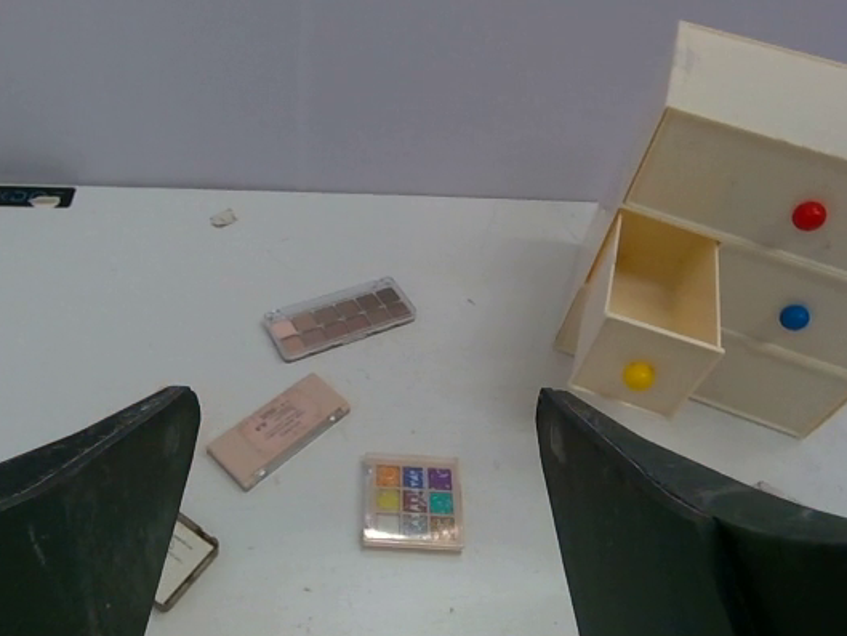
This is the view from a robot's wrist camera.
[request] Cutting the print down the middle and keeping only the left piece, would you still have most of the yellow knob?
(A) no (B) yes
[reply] (A)
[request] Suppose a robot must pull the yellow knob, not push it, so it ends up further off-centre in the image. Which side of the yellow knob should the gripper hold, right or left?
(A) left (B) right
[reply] (B)
